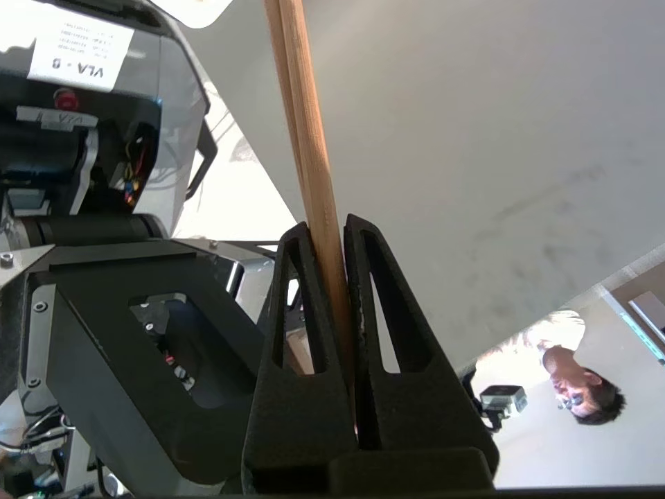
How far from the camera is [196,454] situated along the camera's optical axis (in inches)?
11.36

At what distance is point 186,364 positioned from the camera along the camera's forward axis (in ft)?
1.542

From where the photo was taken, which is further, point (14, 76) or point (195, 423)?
point (14, 76)

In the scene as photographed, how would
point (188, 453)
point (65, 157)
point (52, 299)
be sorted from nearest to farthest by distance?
point (188, 453), point (52, 299), point (65, 157)

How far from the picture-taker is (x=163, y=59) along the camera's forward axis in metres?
0.588

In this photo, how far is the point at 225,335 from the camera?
40.6 cm

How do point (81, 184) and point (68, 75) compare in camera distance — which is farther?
point (81, 184)

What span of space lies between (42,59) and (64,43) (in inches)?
1.28

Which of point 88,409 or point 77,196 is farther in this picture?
point 77,196

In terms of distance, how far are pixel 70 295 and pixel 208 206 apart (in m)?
0.975

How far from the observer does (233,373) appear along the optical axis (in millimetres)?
396

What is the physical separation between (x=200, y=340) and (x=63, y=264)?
0.146 m

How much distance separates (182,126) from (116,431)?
19.62 inches

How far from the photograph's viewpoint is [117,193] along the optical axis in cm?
78.9

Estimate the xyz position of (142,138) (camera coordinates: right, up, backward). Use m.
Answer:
(-0.316, 0.183, -0.723)

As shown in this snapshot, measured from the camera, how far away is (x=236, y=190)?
52.42 inches

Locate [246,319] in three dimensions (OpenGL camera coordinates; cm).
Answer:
(-8.5, -6.9, -43.8)

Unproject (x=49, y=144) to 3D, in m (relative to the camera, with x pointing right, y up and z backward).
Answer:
(-0.424, 0.158, -0.639)

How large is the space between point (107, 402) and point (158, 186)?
0.498 meters

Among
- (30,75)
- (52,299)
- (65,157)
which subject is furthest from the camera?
(65,157)

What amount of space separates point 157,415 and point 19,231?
11.15 inches

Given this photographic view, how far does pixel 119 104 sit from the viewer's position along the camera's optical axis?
1.966 feet

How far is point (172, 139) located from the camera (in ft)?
2.298
